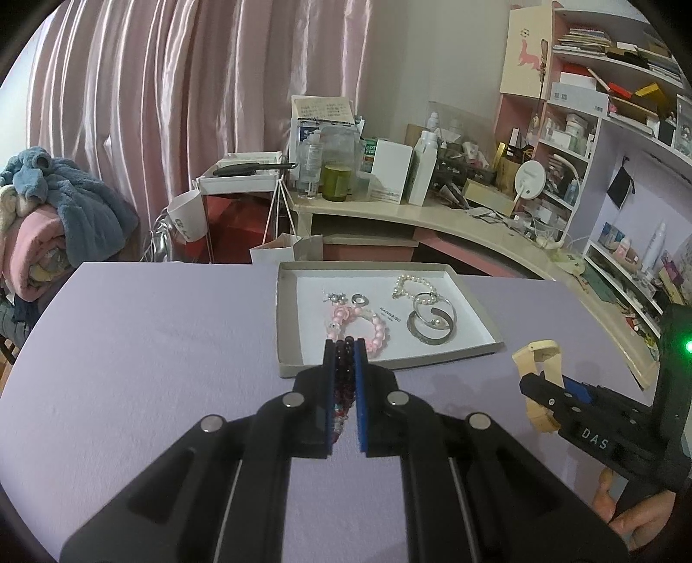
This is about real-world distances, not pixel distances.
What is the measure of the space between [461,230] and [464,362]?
525 millimetres

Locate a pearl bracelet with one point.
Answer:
(413, 284)

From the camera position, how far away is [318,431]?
0.225 ft

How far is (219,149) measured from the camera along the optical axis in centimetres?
84.3

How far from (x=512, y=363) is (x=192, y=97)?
1139mm

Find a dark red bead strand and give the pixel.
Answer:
(345, 373)

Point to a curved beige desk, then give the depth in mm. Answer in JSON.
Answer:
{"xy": [454, 221], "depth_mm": 776}

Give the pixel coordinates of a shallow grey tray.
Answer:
[283,329]

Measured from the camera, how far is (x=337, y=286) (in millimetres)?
411

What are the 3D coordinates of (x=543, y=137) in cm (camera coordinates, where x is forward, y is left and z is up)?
(73.2, -80.7, 59.2)

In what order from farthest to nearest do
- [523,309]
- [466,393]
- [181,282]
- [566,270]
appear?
[566,270], [523,309], [181,282], [466,393]

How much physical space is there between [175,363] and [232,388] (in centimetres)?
8.0

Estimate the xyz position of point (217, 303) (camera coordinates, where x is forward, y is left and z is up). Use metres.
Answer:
(0.345, 0.180, -0.029)

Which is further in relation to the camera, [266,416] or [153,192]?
[153,192]

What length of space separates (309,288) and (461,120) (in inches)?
41.53

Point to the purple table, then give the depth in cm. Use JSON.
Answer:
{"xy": [151, 347], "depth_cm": 26.3}

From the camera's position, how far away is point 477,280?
487 millimetres

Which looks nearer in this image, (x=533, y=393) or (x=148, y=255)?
(x=533, y=393)

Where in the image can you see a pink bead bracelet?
(367, 329)

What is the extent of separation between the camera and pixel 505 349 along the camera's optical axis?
1.126ft

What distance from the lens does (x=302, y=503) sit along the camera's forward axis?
0.548 ft

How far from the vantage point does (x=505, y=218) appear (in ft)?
2.87

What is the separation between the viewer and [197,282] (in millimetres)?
372
